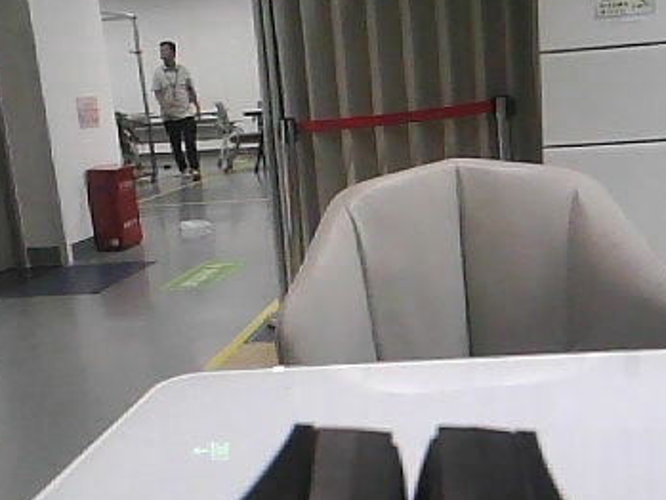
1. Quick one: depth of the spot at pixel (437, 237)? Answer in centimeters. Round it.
About 120 cm.
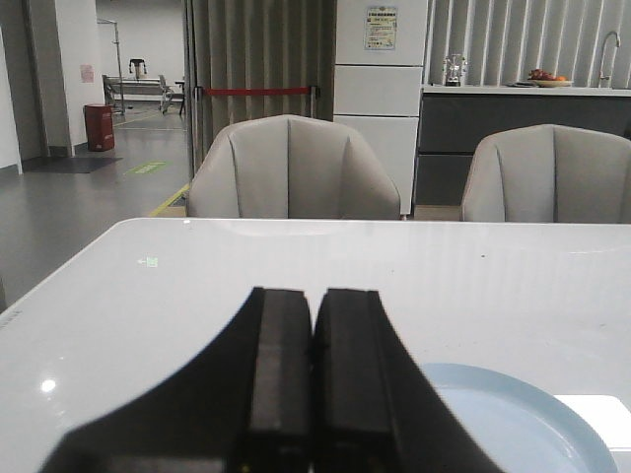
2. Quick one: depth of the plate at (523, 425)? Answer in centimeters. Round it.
About 39 cm.
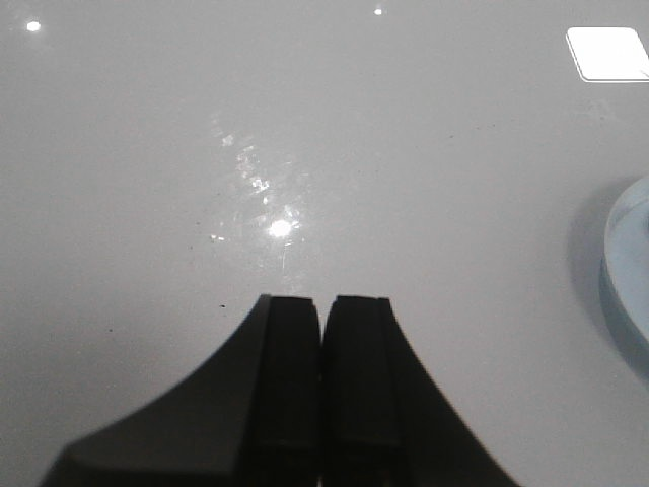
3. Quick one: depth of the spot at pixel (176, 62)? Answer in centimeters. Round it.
About 46 cm.
